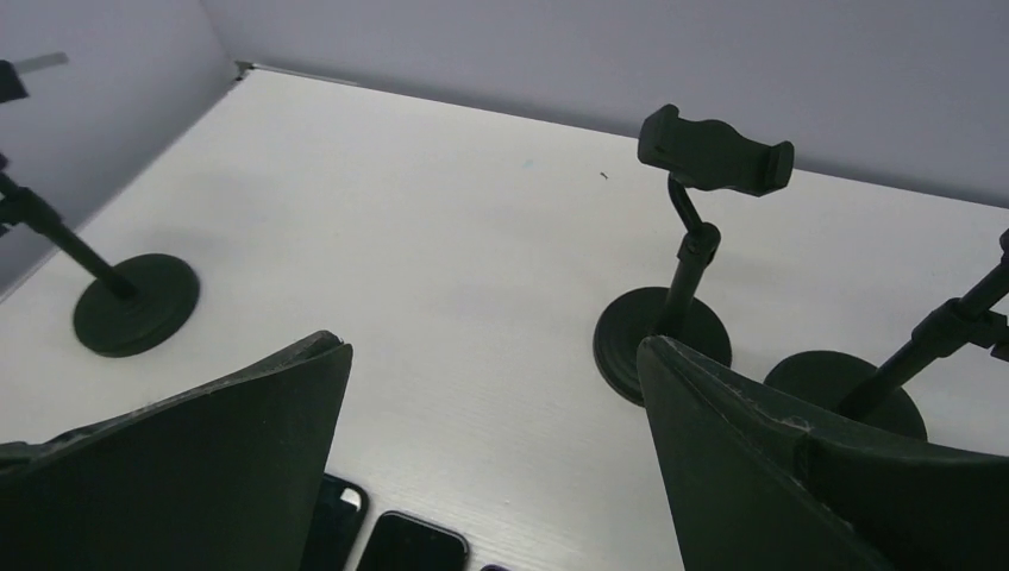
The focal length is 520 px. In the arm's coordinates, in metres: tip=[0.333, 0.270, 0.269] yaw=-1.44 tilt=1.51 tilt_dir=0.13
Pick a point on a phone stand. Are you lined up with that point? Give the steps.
Phone stand: at (713, 159)
Going straight down, the gripper lands at: (522, 532)
Offset right in the picture ≈ 0.112 m
Offset up in the picture ≈ 0.142 m
Picture right, in the arm's axes = (cos(yaw), sin(yaw)) = (cos(-1.44), sin(-1.44)) = (0.130, -0.991)
Picture up, in the arm's axes = (-sin(yaw), cos(yaw)) = (0.991, 0.130)
Move = offset right × picture right + offset up × picture up = 0.112 × (0.130, -0.991) + 0.142 × (0.991, 0.130) = (0.155, -0.093) m
Target = tip + move = (0.333, 0.270) + (0.155, -0.093) = (0.488, 0.177) m
Distance to move = √(0.155² + (-0.093)²) = 0.181 m
Lined up (within 0.02 m)? 0.181 ≥ 0.02, so no
